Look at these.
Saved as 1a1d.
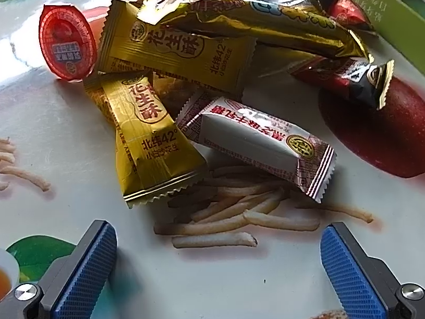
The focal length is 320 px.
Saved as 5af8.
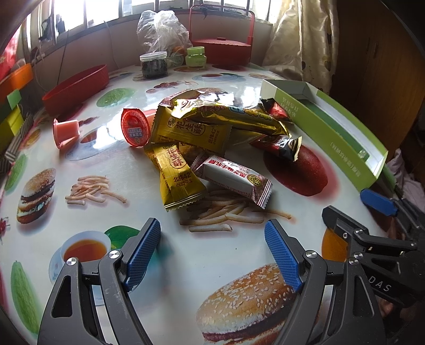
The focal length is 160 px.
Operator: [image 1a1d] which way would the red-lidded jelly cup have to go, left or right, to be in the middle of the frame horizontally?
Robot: right
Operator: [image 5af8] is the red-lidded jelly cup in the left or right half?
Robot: left
